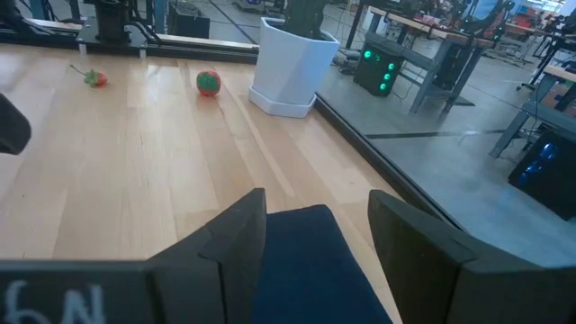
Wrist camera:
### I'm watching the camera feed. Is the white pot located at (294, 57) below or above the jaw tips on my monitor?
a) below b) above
b

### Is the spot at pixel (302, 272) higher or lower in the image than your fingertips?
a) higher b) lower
b

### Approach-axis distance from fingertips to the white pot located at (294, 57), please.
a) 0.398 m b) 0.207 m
a

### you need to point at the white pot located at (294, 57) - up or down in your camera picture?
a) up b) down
a

